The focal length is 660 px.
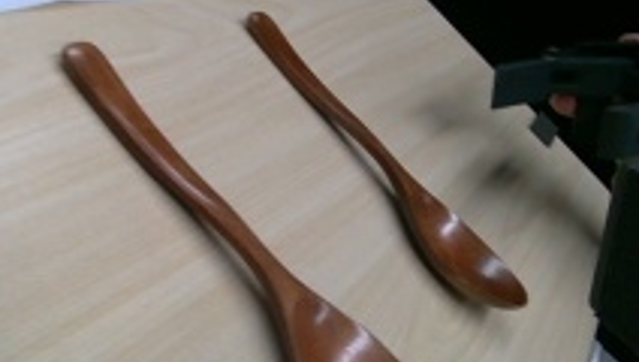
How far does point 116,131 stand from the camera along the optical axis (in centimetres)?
21.8

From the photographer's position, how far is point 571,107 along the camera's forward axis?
0.40m

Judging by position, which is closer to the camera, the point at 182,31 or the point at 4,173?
the point at 4,173

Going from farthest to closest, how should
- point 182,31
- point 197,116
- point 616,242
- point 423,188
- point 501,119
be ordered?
1. point 501,119
2. point 423,188
3. point 182,31
4. point 197,116
5. point 616,242

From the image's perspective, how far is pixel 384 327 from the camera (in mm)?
253

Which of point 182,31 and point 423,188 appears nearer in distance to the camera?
point 182,31

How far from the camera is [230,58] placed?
0.970 ft

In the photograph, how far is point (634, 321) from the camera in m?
0.09

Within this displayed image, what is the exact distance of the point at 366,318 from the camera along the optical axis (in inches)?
9.80

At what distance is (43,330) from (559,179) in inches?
15.47

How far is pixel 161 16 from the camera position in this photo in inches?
10.99

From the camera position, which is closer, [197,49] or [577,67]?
[197,49]

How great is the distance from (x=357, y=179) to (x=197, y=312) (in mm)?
125

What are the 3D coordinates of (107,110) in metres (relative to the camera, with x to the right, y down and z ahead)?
(-0.073, -0.024, 0.216)

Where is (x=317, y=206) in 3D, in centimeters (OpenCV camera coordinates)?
(-0.2, 1.0, 27.0)

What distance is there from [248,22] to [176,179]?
13.1cm

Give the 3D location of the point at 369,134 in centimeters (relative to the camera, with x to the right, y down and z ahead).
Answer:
(2.2, -2.2, 31.4)

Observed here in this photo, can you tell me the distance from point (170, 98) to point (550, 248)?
0.25 m

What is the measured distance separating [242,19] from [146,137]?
0.13 m

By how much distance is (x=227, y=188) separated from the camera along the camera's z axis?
0.24 metres

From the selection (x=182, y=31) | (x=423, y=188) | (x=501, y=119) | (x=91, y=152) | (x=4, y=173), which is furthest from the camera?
(x=501, y=119)

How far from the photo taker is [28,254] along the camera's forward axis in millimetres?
170

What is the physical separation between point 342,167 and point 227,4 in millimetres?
103
